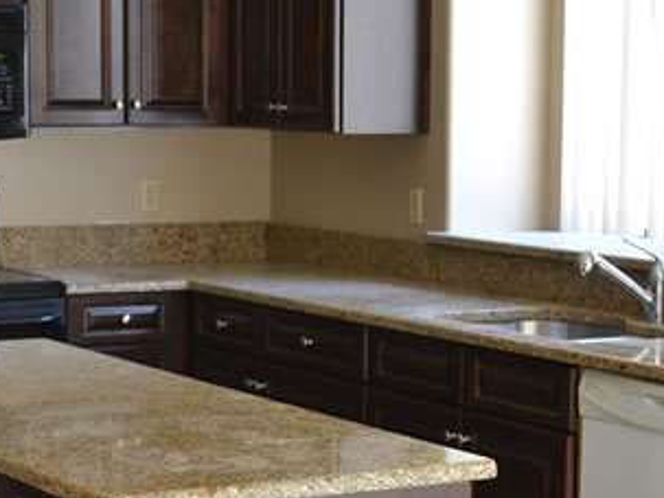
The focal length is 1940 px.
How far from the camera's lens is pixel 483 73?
234 inches

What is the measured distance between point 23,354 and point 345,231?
232 cm

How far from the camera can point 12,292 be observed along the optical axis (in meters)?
5.86

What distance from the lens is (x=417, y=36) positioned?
19.7ft

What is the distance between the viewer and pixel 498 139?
600 centimetres

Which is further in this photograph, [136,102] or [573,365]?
[136,102]

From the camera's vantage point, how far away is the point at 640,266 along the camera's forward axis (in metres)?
5.15

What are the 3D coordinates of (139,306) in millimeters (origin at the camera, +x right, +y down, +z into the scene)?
(-602, 179, 6094)

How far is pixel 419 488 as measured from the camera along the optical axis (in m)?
3.09

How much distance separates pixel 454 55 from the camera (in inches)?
232

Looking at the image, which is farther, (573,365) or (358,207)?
(358,207)

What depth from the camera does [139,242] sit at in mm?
6766

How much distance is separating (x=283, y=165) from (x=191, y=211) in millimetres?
369

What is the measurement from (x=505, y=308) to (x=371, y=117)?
88 centimetres

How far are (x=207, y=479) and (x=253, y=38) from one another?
3.55 metres

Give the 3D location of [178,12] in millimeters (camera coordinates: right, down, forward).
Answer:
(-499, -770, 6390)

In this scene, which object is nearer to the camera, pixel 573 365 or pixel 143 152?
pixel 573 365

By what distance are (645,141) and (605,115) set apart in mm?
246

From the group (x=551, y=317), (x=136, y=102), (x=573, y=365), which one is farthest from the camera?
(x=136, y=102)

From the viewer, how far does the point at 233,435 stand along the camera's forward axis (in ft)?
11.0

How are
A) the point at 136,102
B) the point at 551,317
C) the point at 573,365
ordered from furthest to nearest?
the point at 136,102 → the point at 551,317 → the point at 573,365

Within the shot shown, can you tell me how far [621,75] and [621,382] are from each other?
1.59 meters

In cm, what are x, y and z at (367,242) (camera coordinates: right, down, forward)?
(12, -2, 642)
